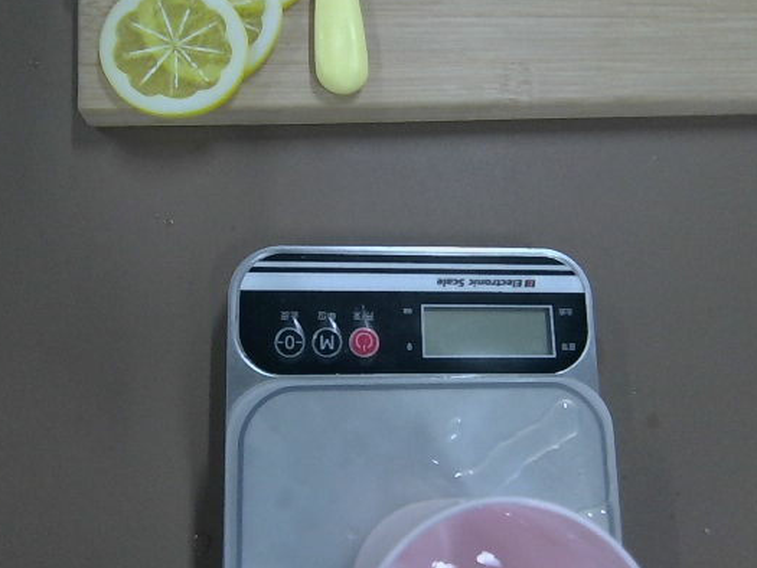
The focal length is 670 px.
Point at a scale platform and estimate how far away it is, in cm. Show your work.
Position in the image: (320, 482)
Opposite edges: (227, 443), (613, 443)
Apparent size = 613 − 227 = 386 px
Actual size ≈ 14.2 cm
Depth = focal length × actual size / apparent size = 670 × 14.2 / 386 = 24.6 cm
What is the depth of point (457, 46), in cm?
29.5
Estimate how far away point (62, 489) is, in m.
0.261
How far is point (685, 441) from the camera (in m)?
0.292
